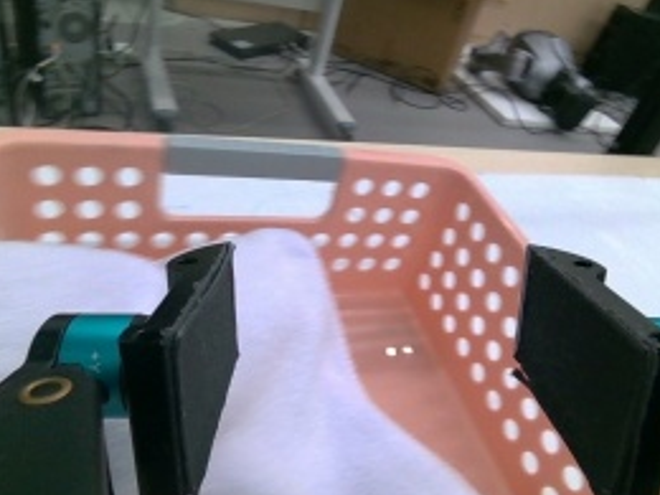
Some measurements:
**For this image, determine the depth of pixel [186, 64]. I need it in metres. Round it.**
2.00 m

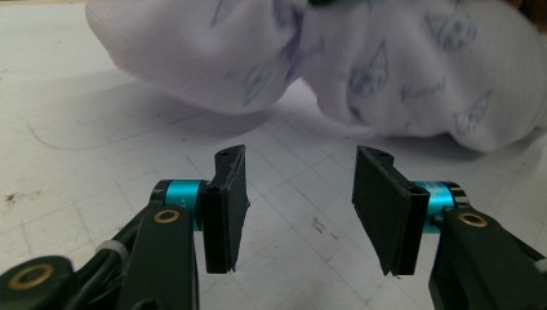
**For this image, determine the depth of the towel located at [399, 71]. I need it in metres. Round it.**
0.16 m

